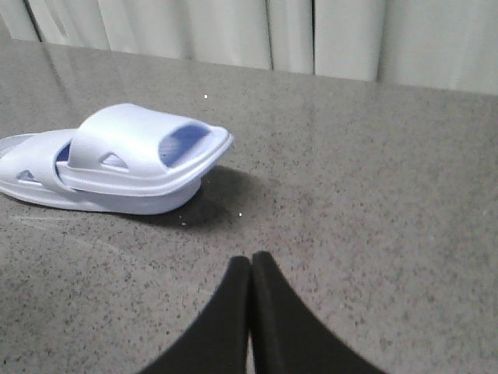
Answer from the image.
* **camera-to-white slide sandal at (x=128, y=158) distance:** 301 mm.
